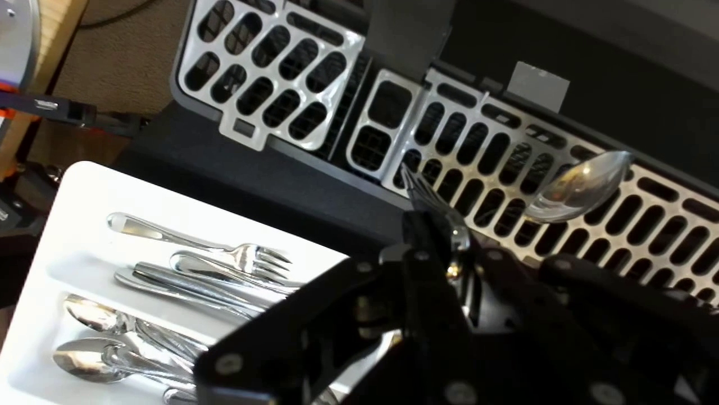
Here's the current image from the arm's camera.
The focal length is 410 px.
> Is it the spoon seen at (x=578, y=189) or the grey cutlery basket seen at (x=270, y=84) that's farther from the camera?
The grey cutlery basket.
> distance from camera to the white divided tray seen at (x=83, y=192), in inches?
Around 12.9 in.
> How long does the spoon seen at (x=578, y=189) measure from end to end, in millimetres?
Around 54 mm.
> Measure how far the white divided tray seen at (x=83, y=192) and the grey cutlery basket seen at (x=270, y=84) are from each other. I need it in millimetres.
Around 208 mm.
